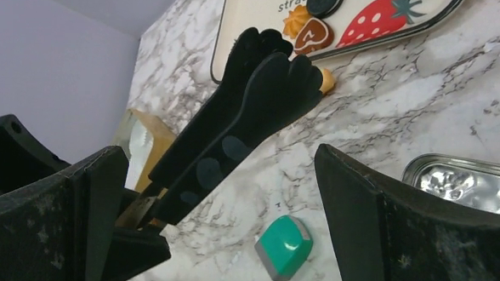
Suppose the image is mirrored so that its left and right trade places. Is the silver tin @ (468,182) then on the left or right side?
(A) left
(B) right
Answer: A
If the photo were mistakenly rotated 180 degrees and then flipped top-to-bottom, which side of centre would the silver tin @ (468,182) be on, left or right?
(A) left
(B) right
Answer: A
